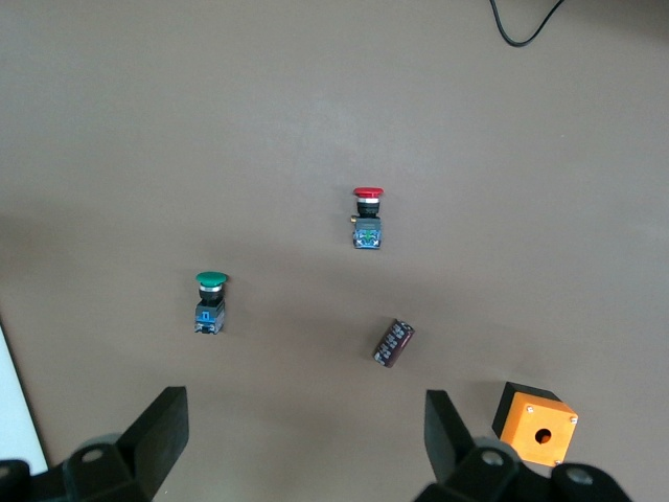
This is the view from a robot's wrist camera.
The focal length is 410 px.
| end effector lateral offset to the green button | Left 151 mm |
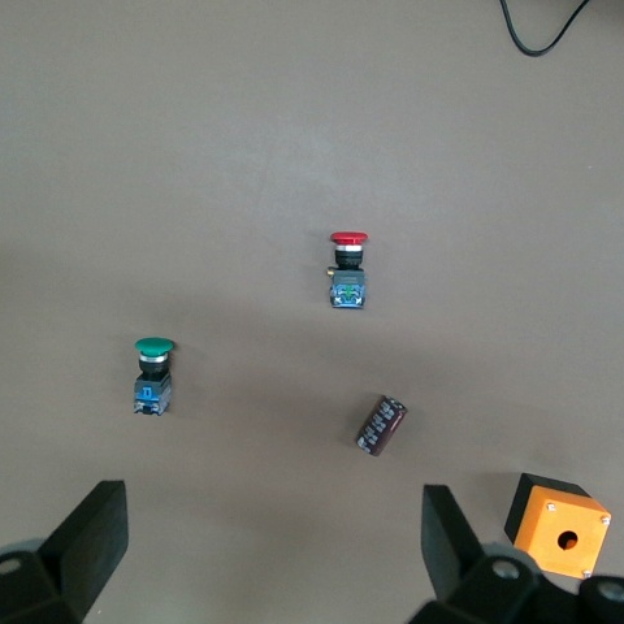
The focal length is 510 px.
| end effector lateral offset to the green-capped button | Left 155 mm |
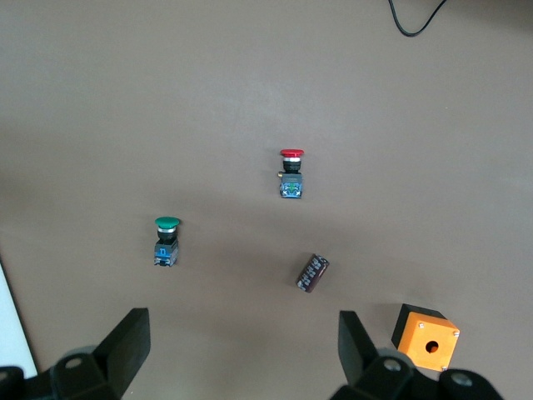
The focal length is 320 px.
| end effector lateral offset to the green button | Left 155 mm |
